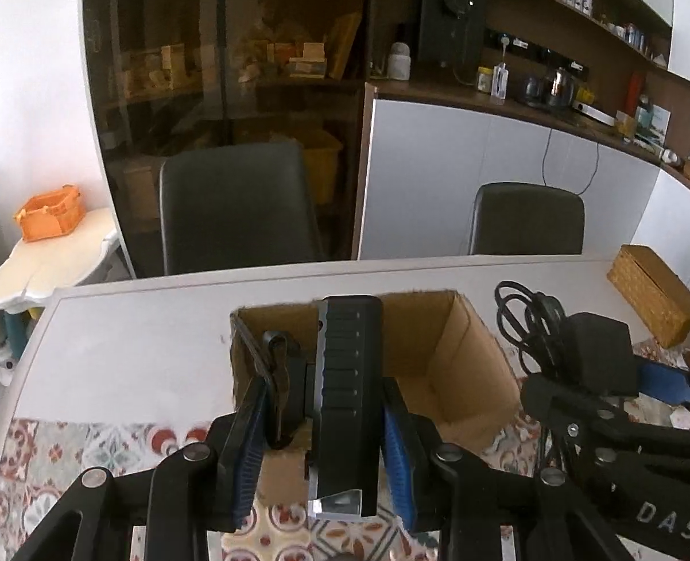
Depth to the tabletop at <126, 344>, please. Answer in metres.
Depth: 0.442 m.
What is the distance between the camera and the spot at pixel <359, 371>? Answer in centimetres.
About 10.4 cm from the camera.
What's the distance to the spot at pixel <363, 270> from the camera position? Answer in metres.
Looks like 0.621 m.
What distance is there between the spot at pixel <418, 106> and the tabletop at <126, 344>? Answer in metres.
Looks like 0.914 m.
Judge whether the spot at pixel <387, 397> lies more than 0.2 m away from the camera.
no
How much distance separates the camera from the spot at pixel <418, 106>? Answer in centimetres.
It's about 89.9 cm away.
